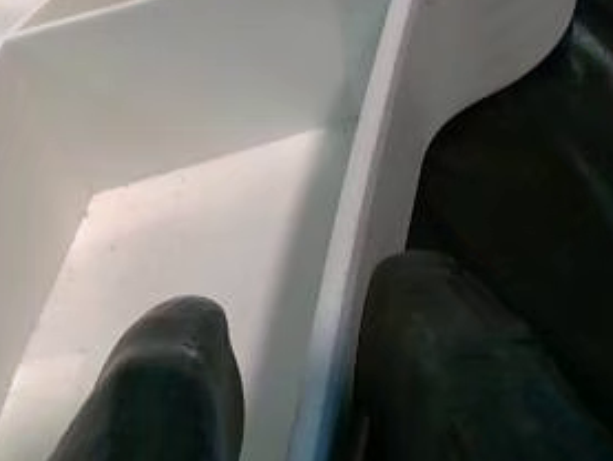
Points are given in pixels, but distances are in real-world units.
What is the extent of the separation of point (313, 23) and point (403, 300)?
0.059 meters

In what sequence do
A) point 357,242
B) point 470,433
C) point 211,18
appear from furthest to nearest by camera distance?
point 211,18, point 357,242, point 470,433

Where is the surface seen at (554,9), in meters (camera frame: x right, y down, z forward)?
(0.037, -0.033, 0.139)

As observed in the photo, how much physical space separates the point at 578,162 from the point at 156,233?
2.66 inches

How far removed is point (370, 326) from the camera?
0.291 ft

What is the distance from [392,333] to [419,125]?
50 millimetres

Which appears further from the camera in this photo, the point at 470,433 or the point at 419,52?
the point at 419,52

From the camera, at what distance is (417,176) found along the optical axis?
0.433 feet

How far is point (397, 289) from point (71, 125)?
80 millimetres

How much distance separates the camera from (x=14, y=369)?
5.47 inches

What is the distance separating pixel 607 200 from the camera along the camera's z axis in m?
0.134

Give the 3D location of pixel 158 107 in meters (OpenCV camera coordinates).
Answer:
(-0.025, -0.021, 0.148)

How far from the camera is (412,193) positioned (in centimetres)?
12.9

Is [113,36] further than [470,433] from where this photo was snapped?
Yes

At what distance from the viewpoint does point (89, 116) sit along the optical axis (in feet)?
0.484

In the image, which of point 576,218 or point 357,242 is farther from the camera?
point 576,218

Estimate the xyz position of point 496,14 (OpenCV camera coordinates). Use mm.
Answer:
(27, -31, 131)

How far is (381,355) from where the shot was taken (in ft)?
0.277

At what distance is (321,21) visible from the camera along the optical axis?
131 mm

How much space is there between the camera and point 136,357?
0.077 metres

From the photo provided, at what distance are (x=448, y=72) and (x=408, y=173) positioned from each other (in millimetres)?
18

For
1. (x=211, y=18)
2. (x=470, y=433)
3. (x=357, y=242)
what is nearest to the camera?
(x=470, y=433)

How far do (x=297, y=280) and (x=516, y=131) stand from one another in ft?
0.138
